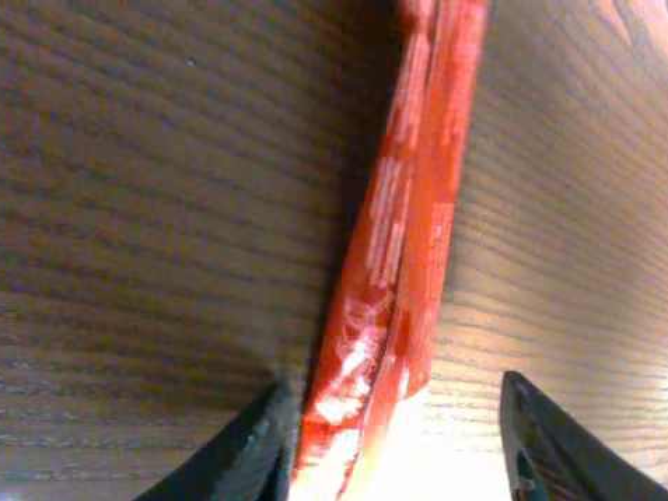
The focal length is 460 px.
Q1. what's the in-plane offset to the thin red packet at (394, 252) from the tool tip's line
Report lengths in mm.
A1. Shift 2 millimeters to the right and 33 millimeters up.

Q2. How much distance separates the camera from the thin red packet at (394, 252) (mm)?
A2. Its depth is about 90 millimeters.

